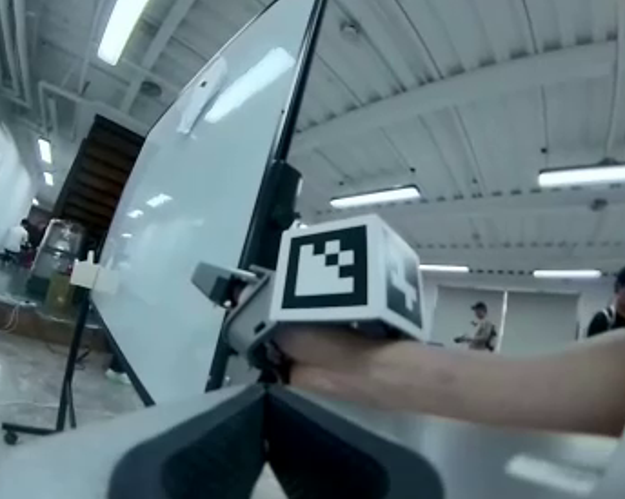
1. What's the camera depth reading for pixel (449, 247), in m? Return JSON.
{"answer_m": 4.92}
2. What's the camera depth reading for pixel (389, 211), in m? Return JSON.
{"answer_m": 3.99}
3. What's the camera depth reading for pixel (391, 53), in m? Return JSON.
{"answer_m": 1.68}
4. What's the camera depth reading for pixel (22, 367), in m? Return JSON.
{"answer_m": 1.22}
